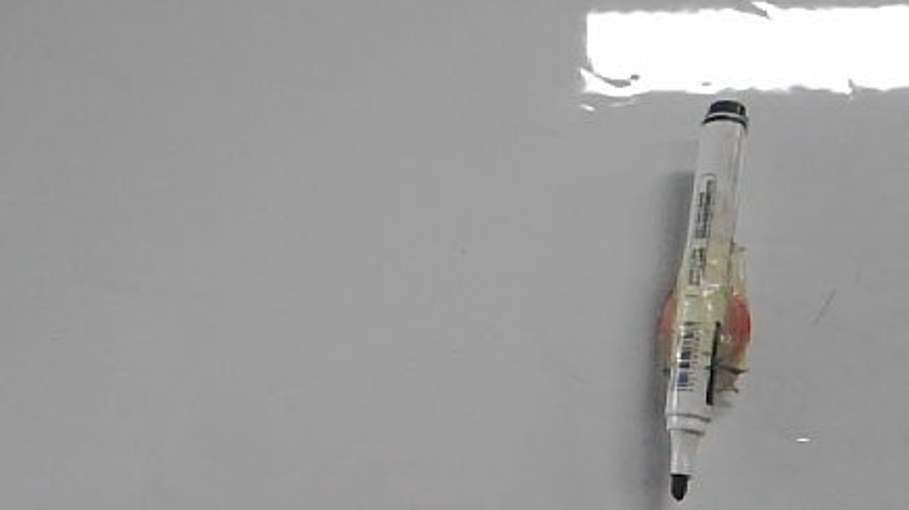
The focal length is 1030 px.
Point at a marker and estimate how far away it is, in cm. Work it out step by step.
Position in the image: (709, 325)
Edge pixels: (701, 441), (723, 101)
Apparent size = sqrt((723 - 701)**2 + (441 - 101)**2) = 341 px
Actual size ~ 11.6 cm
Depth = focal length * actual size / apparent size = 1030 * 11.6 / 341 = 35.0 cm
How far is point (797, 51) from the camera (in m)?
0.389
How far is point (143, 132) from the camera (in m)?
0.384
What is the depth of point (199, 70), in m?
0.391
